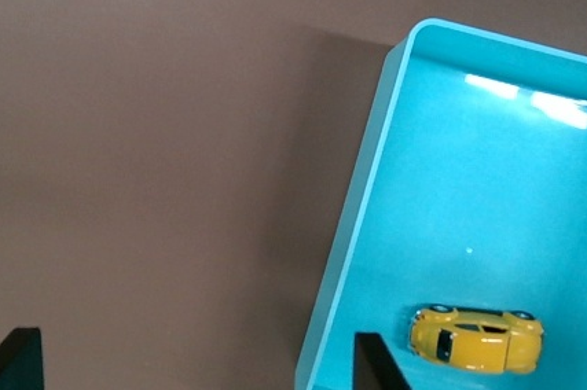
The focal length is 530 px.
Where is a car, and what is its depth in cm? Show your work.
Position in the image: (477, 338)
Endpoints: (410, 336), (541, 346)
Size in the image = √((541 - 410)² + (346 - 336)²) = 131 px
Actual size ≈ 10.2 cm
Depth = focal length × actual size / size in the image = 530 × 10.2 / 131 = 41.3 cm
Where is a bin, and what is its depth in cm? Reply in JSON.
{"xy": [351, 232], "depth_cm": 35.2}
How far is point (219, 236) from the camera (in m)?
0.443
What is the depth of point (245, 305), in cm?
45.1
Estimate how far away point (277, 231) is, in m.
0.440
